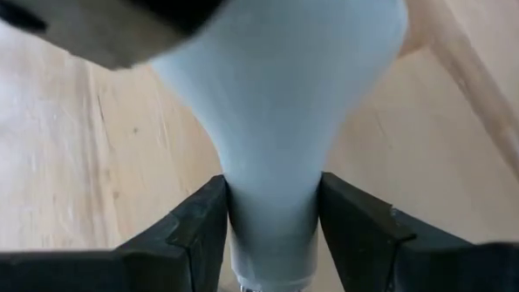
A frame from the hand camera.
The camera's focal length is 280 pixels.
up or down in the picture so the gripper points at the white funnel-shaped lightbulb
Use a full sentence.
To line up on the white funnel-shaped lightbulb, the camera view shows the gripper should go up.
